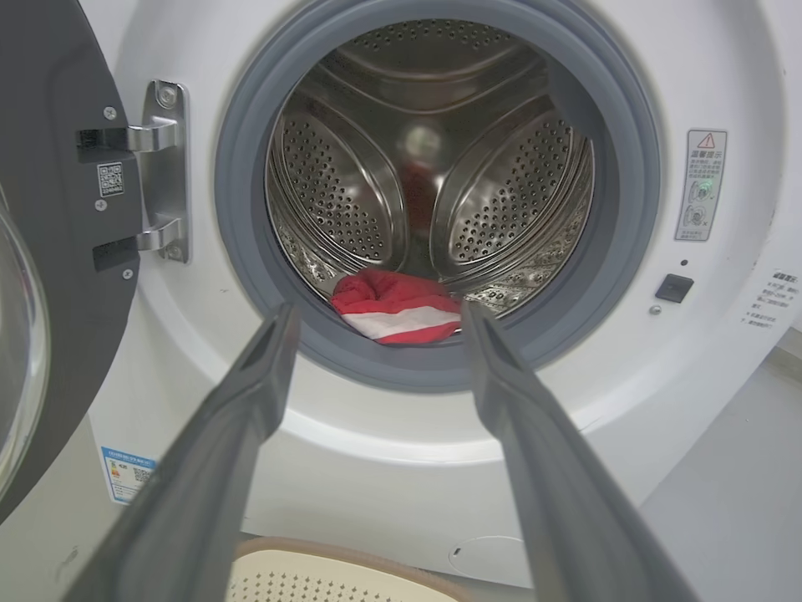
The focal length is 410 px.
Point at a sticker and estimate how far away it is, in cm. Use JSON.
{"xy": [708, 140], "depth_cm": 27.6}
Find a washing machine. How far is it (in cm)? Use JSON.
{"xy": [621, 161], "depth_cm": 28.8}
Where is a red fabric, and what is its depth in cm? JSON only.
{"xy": [373, 299], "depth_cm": 47.5}
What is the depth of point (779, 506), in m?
0.785
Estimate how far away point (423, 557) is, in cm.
52.3
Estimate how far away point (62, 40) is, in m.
0.208
